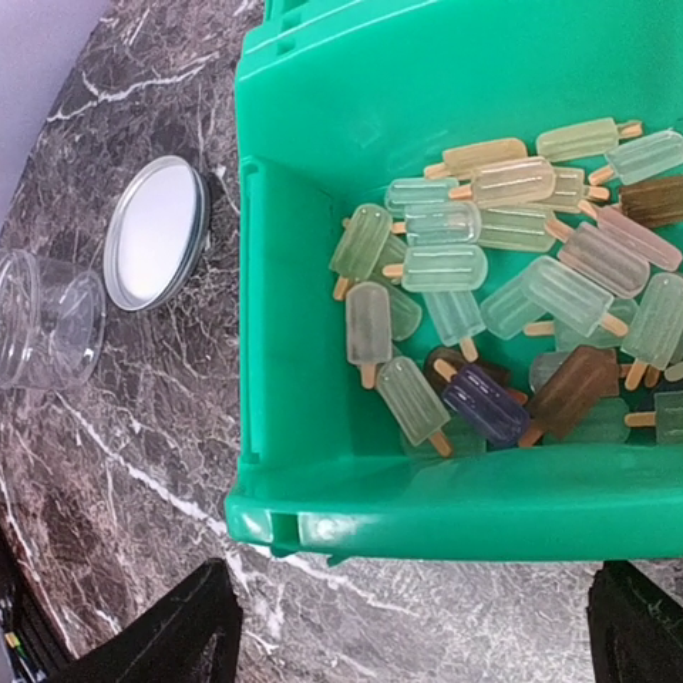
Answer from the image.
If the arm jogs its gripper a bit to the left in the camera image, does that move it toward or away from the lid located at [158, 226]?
Toward.
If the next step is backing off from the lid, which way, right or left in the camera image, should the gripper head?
Right.
